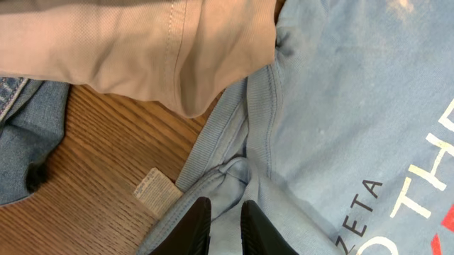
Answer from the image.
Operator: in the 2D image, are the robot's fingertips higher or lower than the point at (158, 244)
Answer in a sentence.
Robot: The robot's fingertips are higher in the 2D image.
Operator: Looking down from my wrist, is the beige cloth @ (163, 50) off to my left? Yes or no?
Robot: yes
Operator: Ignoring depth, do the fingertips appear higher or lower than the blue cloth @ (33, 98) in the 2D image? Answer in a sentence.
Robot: In the 2D image, the fingertips appear lower than the blue cloth @ (33, 98).
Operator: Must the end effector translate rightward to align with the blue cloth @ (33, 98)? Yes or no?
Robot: no
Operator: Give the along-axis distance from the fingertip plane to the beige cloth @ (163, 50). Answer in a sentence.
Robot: The approach depth from the fingertips to the beige cloth @ (163, 50) is about 6.3 cm.
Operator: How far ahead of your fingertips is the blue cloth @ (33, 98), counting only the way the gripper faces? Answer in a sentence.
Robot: Along where the gripper points, the separation between its tips and the blue cloth @ (33, 98) is 7.2 cm.
